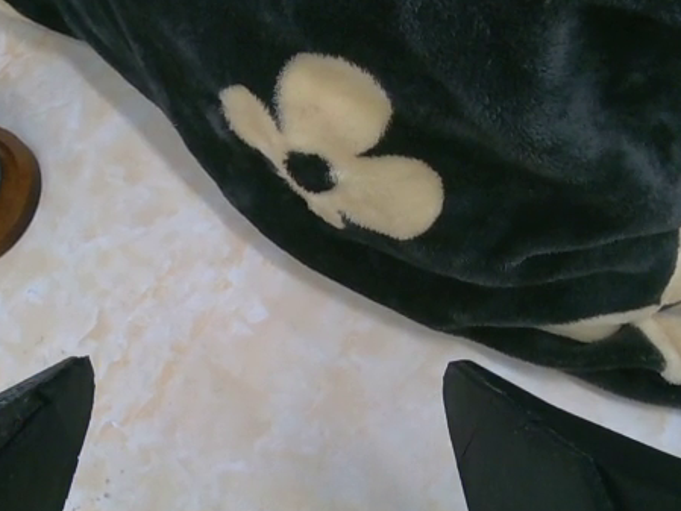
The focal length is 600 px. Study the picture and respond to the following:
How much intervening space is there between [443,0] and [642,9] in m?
0.05

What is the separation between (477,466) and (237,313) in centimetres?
23.2

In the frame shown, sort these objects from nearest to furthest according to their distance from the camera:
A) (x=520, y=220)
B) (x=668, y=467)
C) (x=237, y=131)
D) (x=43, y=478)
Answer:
(x=668, y=467), (x=43, y=478), (x=520, y=220), (x=237, y=131)

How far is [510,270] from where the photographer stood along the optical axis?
0.24m

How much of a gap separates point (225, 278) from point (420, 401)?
0.13 m

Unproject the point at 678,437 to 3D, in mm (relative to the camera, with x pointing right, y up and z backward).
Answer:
(162, -88, -293)

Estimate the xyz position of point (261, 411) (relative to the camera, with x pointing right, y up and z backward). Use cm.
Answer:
(-4.4, -8.6, -32.0)

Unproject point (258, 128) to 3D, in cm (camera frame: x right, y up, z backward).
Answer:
(-3.4, 5.1, -24.3)

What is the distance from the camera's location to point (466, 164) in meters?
0.21

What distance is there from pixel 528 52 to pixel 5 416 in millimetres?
153

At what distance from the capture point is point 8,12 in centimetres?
42.2

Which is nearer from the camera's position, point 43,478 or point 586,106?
point 43,478

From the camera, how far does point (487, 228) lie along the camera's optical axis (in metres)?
0.23

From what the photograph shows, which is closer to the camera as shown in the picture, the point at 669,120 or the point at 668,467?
the point at 668,467

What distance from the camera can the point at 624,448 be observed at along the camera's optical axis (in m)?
0.10

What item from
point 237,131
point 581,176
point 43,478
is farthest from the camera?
point 237,131

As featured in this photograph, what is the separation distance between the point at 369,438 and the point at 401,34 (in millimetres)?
207

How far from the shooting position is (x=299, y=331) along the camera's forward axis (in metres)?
0.34

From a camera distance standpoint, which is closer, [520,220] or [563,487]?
[563,487]

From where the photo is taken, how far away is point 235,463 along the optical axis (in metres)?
0.31

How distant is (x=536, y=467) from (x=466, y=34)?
11.6 centimetres

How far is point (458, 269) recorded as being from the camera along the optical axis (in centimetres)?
24.0

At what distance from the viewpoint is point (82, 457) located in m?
0.32
